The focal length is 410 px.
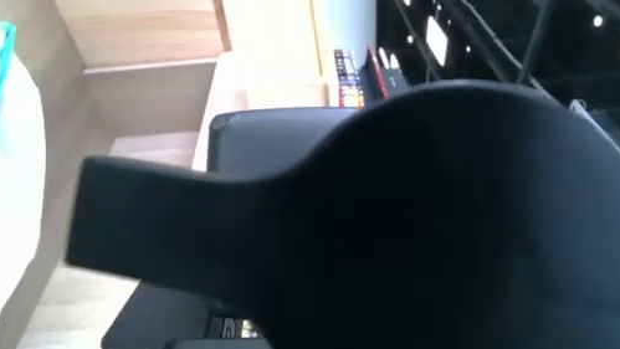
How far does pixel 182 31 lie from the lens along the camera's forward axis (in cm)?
64.3

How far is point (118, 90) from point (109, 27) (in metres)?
0.10

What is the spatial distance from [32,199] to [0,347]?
0.728 feet

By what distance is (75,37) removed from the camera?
2.096ft

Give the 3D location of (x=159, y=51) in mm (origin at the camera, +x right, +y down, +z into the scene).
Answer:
(-240, -197, 660)

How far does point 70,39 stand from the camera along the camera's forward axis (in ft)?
2.10

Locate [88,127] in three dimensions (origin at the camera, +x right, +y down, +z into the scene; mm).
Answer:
(-382, -82, 724)

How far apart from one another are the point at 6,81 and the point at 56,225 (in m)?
0.28

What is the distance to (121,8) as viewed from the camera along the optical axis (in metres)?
0.62

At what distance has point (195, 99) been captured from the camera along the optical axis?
0.71 meters

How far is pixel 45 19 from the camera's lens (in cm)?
61.8

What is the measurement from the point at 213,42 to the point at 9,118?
12.51 inches

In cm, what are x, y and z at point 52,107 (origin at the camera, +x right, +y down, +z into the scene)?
(-39.0, -10.2, 63.6)

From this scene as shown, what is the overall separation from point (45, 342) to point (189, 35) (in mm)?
460

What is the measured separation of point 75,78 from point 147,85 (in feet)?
0.37

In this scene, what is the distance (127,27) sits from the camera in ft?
2.08

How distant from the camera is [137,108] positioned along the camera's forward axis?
2.326 feet

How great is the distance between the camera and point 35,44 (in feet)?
1.95
